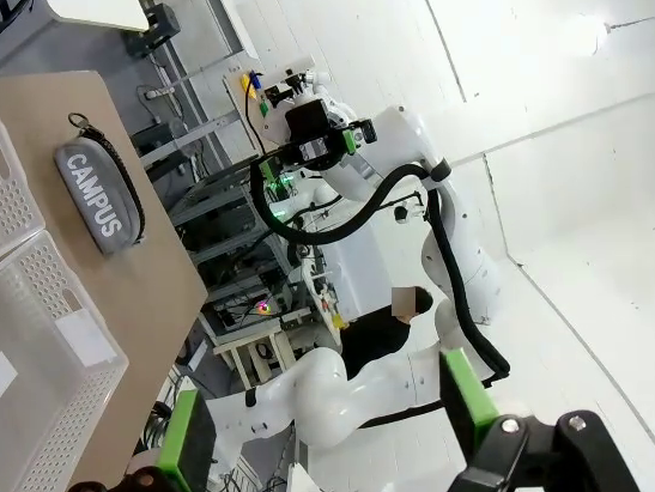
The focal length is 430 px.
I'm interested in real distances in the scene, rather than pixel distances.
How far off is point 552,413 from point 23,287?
2.949m

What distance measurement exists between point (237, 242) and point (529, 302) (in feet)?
8.579

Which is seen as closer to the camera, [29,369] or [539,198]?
[29,369]

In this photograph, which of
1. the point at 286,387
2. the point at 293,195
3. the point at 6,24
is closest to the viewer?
the point at 286,387

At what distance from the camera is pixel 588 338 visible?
287.1cm

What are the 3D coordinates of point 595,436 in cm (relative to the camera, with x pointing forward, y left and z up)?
(8.4, -6.5, -4.5)

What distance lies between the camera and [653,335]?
250.9 centimetres

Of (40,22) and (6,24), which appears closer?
(6,24)

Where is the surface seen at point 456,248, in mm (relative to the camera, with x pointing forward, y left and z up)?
(691, -211, -4)

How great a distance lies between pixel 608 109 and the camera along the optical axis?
359.0 cm

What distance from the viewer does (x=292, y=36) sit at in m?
3.551

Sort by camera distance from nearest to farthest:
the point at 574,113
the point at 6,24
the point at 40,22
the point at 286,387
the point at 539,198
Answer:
1. the point at 286,387
2. the point at 6,24
3. the point at 40,22
4. the point at 574,113
5. the point at 539,198

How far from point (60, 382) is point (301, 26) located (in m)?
3.706

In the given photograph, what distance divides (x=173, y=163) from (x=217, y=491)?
2046 mm

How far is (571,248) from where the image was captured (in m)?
3.908

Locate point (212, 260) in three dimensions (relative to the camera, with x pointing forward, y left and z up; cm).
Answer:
(276.3, 74.6, -9.3)

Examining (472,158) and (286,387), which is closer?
(286,387)

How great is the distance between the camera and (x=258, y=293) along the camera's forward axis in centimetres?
273.8

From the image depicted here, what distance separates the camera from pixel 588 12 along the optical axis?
10.528 ft

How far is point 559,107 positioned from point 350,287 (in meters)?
2.853

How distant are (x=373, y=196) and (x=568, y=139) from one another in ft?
13.050

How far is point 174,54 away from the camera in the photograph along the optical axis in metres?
3.544

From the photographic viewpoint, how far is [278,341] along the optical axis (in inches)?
109.69
